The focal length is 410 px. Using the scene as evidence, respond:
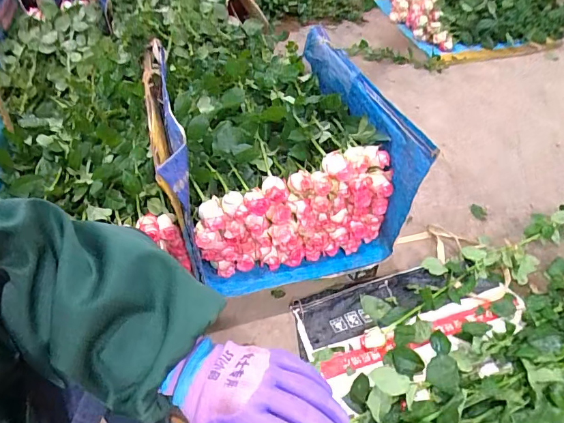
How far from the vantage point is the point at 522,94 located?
4.624 ft

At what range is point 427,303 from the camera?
2.904 feet

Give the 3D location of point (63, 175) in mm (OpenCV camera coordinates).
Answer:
(-465, -76, 867)

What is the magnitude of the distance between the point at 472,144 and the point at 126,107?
1.05 meters

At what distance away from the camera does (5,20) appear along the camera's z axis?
2.614 ft

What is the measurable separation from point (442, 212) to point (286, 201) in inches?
20.67

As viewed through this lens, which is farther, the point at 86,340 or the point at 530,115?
the point at 530,115

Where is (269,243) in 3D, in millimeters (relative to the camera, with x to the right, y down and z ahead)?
(-25, 64, 820)

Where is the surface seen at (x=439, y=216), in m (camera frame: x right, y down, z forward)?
(0.410, 0.013, 1.087)

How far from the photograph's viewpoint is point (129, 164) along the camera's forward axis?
0.97 m

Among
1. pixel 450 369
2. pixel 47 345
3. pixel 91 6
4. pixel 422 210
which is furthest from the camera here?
pixel 91 6

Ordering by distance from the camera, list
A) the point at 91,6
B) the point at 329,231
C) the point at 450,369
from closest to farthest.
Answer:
the point at 450,369 < the point at 329,231 < the point at 91,6

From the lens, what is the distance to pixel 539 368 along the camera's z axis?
0.74m

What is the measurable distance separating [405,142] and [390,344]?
0.39 meters

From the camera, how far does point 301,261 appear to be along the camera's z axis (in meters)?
0.87

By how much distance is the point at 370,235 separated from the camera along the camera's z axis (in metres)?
0.87

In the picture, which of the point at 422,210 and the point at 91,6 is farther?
the point at 91,6

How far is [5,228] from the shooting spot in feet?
1.07

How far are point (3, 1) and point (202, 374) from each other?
819mm

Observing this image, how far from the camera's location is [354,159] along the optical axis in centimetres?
76.9

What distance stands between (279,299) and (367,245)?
0.754 ft

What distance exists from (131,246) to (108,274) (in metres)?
0.04
